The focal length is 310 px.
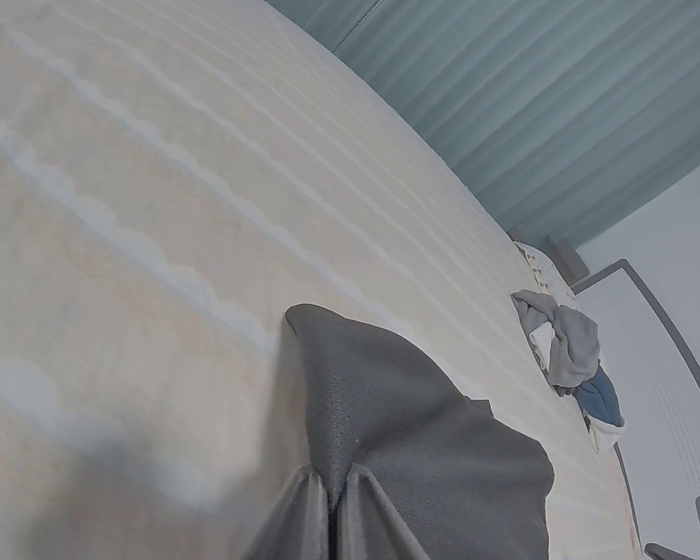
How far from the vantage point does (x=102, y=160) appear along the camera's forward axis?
0.131m

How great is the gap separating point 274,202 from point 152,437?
17.1 centimetres

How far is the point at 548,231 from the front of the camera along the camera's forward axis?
1650 millimetres

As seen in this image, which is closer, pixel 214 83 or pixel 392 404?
pixel 392 404

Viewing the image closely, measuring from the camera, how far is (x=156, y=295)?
0.118 m

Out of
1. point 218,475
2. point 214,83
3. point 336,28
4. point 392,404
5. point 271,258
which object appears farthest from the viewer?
point 336,28

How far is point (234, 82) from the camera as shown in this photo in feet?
0.950

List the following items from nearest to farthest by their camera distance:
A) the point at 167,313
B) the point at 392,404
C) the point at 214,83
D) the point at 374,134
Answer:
the point at 167,313, the point at 392,404, the point at 214,83, the point at 374,134

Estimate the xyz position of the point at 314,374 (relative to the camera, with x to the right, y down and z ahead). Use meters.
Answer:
(-0.015, 0.040, 0.127)

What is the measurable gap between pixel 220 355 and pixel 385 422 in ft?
0.271

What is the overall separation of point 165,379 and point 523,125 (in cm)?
171.9

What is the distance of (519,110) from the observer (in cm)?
129.3

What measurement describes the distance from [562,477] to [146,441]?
51.6cm

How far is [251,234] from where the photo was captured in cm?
18.2

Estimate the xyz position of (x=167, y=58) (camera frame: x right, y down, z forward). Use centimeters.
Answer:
(-16.5, -21.3, 23.0)

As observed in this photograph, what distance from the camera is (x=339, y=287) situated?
0.700 ft

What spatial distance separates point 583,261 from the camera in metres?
1.575

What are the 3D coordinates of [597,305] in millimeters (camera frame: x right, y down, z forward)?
(1239, 98, 1312)

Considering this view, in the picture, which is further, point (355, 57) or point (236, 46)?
point (355, 57)

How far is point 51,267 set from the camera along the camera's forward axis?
0.089 m

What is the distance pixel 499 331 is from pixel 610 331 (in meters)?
1.237

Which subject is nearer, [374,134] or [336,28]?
[374,134]

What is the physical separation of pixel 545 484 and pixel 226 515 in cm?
29.8
